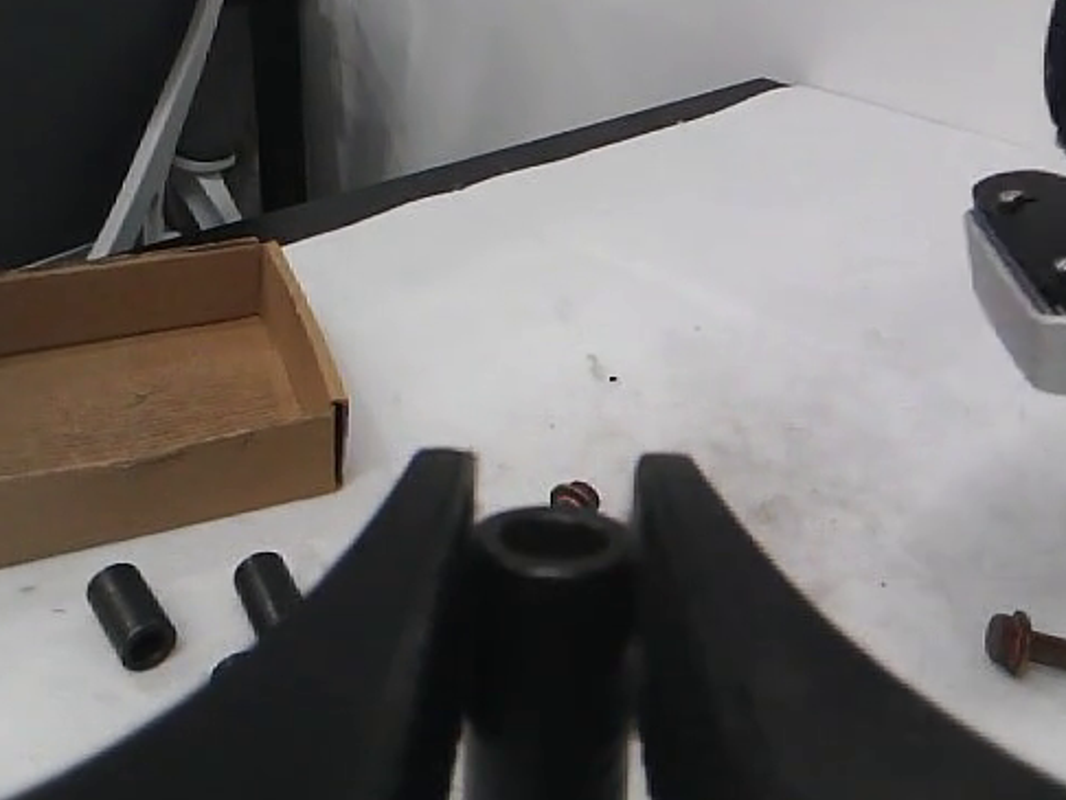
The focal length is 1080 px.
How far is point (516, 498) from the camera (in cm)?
42.6
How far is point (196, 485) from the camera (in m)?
0.40
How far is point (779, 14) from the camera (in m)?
0.96
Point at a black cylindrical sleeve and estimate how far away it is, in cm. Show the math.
Pixel: (551, 643)
Edge pixels: (469, 660), (629, 661)
Size in the image = √((629 − 469)² + (661 − 660)²) = 160 px
Real size ≈ 1.5 cm
Depth = focal length × real size ÷ size in the image = 1080 × 1.5 ÷ 160 = 10.1 cm
